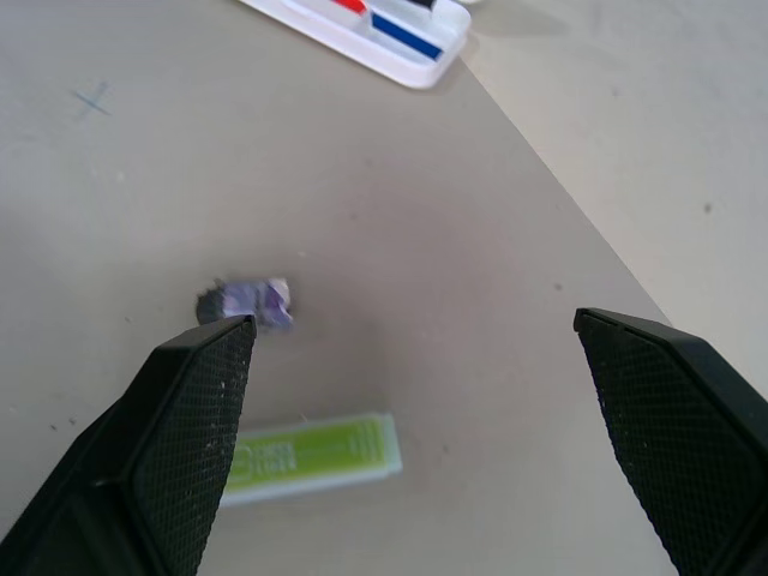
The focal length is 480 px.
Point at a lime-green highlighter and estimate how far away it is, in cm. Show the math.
Position in the image: (307, 456)
Edge pixels: (301, 424), (312, 490)
Span in the image = sqrt((312 - 301)**2 + (490 - 424)**2) = 67 px
Real span ~ 2.4 cm
Distance from the camera = focal length * real span / span in the image = 480 * 2.4 / 67 = 17.2 cm
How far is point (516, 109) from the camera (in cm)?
32.2
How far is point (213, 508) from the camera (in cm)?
7.6
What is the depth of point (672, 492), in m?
0.070
